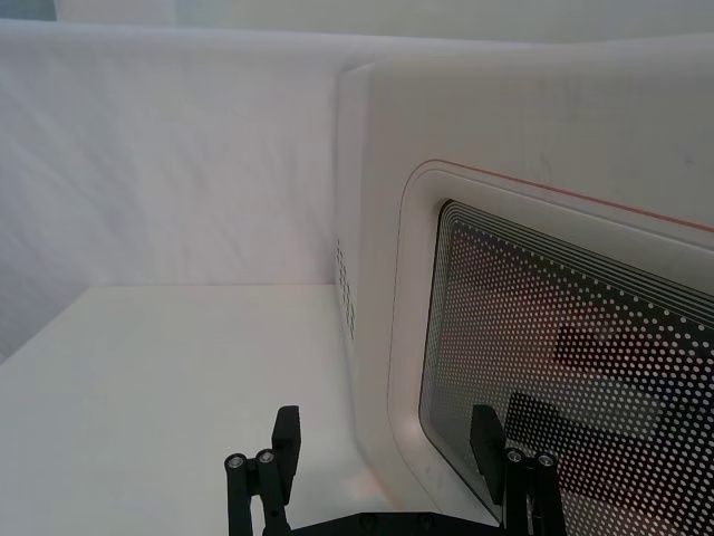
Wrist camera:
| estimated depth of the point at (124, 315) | 0.480 m |
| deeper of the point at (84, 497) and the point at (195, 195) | the point at (195, 195) |
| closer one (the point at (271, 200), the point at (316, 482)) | the point at (316, 482) |
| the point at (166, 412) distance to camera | 0.352 m |
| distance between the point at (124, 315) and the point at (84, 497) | 0.236 m |
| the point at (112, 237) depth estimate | 0.527 m |
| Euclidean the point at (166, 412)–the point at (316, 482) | 0.139 m |
